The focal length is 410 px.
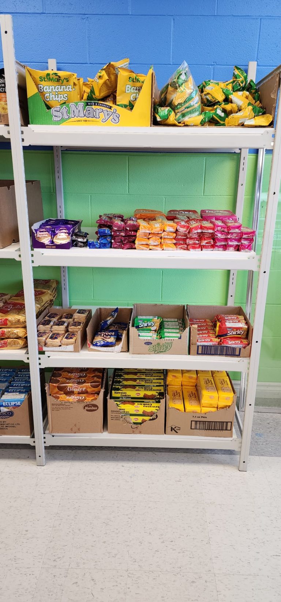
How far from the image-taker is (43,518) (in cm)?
202

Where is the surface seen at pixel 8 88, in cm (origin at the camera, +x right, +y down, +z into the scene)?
(-58, -94, 183)

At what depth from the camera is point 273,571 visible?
1779 millimetres

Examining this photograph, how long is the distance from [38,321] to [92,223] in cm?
74

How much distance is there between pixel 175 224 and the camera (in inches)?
81.6

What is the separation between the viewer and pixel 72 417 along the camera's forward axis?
7.70 feet

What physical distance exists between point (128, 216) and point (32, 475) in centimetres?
165

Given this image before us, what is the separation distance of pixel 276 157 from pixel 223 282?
3.47 ft

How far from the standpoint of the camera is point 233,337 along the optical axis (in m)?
2.25

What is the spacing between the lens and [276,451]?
2.55 meters

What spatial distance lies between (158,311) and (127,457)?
89cm

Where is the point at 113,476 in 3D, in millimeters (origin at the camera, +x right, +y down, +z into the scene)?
(-148, 975, 2307)

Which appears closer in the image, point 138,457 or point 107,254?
point 107,254

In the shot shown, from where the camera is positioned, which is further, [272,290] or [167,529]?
[272,290]

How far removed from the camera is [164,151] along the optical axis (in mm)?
2512

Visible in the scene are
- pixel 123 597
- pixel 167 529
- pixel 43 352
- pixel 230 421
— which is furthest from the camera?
pixel 43 352

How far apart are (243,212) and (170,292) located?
2.32 feet

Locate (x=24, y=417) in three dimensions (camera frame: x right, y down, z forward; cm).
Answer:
(-67, 67, 238)

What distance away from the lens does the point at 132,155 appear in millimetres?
2547

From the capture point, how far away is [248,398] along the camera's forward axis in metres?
2.27

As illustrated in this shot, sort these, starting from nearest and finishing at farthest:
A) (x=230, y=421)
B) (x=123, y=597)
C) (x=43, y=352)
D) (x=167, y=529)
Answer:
(x=123, y=597) → (x=167, y=529) → (x=230, y=421) → (x=43, y=352)

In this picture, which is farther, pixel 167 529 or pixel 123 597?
pixel 167 529

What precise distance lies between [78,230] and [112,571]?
5.39ft
